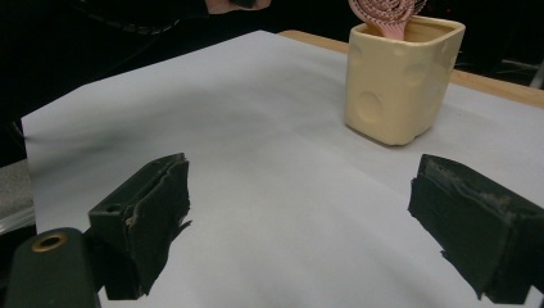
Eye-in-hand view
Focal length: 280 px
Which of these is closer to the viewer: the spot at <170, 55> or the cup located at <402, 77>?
the cup located at <402, 77>
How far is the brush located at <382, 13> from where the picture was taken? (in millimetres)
264 millimetres
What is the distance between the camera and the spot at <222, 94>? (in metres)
0.423 metres
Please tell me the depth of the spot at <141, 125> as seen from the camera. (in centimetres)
37.5 centimetres
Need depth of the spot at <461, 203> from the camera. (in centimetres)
7.1 centimetres
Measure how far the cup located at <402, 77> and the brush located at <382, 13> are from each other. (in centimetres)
7.2 centimetres
